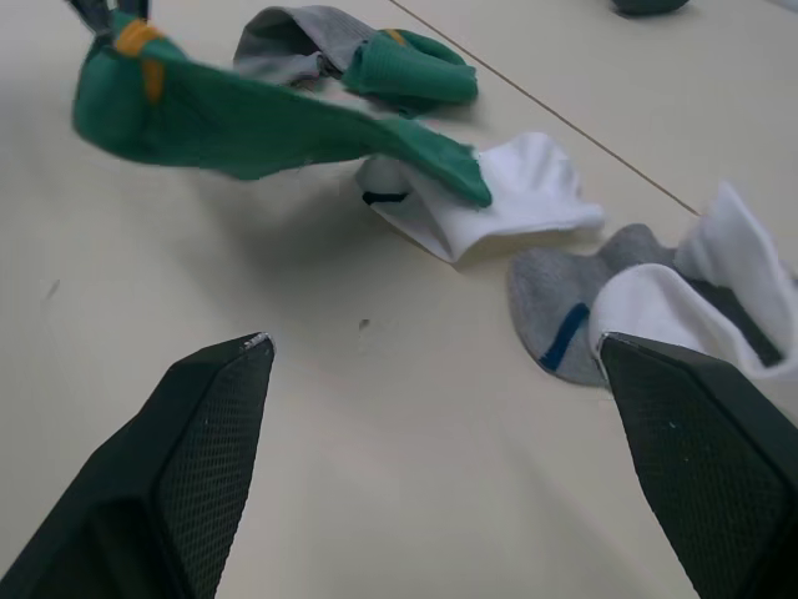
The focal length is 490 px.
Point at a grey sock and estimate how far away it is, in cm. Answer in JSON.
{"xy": [287, 46], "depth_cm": 38.1}
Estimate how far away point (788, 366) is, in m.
0.192
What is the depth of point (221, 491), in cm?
7.3
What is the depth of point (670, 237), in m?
0.292
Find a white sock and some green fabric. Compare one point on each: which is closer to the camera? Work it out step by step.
White sock: pixel (530, 177), depth ≈ 30.6 cm
Green fabric: pixel (222, 121), depth ≈ 16.9 cm
Comparison: 16.9 < 30.6
Closer to the camera: green fabric
